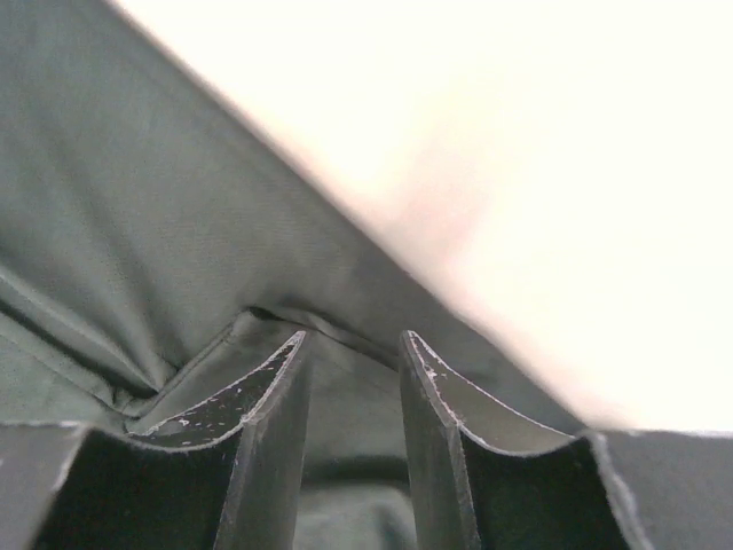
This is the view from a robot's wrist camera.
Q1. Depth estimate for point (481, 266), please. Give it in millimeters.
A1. 181 mm

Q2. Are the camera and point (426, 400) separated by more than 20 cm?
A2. No

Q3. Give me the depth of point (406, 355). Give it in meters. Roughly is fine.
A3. 0.13 m

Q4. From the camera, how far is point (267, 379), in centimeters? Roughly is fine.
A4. 10 cm

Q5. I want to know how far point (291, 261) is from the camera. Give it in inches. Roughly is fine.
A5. 7 in

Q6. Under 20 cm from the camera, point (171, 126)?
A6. Yes

